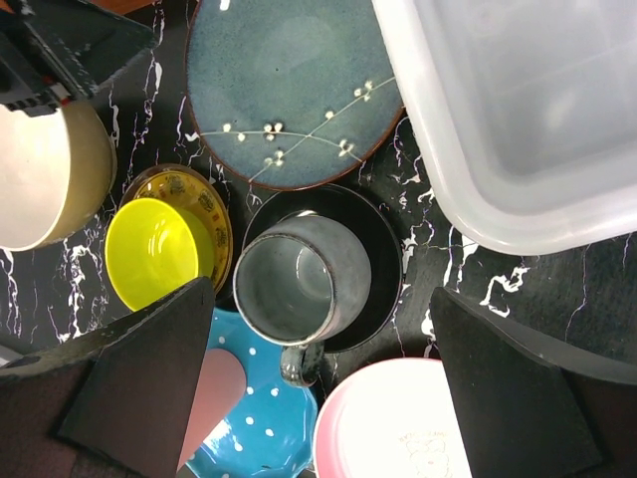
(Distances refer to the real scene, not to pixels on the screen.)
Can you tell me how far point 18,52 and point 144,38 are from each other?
0.084 m

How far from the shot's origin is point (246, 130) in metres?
0.353

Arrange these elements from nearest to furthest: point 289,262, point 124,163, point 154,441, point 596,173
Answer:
point 154,441, point 596,173, point 289,262, point 124,163

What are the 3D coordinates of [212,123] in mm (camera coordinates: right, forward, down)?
(-101, 356, -109)

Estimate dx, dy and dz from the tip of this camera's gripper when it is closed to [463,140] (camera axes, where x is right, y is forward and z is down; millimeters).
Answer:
(75, 53, -73)

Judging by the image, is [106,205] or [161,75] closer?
[161,75]

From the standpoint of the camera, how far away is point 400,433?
339 mm

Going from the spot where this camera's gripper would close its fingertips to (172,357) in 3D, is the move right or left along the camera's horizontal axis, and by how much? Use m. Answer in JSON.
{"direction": "left", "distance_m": 0.041}

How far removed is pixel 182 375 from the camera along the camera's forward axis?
119mm

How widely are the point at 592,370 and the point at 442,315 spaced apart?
6.6 cm

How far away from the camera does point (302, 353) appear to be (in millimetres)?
285

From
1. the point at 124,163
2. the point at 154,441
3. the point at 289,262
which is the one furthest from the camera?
the point at 124,163

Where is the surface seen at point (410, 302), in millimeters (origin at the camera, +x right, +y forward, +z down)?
(74, 328, 50)

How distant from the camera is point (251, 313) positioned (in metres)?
0.288

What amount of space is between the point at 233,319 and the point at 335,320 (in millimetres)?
158

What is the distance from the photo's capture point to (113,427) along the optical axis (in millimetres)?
81

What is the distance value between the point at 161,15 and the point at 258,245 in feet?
0.931

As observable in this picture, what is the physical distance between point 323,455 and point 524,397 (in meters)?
0.316

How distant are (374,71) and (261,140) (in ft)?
0.375

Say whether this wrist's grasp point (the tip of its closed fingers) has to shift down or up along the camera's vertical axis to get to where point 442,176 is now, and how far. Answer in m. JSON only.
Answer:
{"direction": "up", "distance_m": 0.052}

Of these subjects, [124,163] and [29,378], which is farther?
[124,163]

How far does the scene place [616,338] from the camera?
275 mm

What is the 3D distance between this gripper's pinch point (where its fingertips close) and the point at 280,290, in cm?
18.8

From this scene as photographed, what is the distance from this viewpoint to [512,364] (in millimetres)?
84

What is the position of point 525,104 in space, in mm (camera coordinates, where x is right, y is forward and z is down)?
(146, 278, -100)

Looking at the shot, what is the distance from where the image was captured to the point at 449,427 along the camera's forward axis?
32.2 centimetres
